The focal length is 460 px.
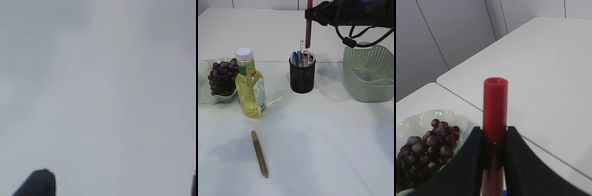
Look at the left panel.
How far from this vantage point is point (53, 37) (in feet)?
0.765

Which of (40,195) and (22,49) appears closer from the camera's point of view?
(40,195)

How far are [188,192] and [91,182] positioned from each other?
54mm

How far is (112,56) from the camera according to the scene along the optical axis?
23.8cm

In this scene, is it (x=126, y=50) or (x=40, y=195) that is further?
(x=126, y=50)

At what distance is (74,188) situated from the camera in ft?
0.802

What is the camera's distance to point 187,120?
0.246 m

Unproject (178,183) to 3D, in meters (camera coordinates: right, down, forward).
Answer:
(0.044, 0.046, 0.250)

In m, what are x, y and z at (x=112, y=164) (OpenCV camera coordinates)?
(0.007, 0.035, 0.245)

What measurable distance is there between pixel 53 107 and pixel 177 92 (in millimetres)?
66

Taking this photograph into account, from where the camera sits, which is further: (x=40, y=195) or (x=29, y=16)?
(x=29, y=16)

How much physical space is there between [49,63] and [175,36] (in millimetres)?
67

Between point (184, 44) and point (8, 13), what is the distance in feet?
0.300

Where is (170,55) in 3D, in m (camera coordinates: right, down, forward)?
(0.039, -0.022, 0.241)

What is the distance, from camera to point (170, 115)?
0.803 ft

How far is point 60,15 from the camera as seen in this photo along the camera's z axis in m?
0.232

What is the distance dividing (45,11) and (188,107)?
0.295 ft

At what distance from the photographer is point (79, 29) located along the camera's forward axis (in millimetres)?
234

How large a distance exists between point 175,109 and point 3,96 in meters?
0.090

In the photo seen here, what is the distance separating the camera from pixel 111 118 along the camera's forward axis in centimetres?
24.2

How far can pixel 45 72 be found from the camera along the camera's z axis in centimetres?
23.5
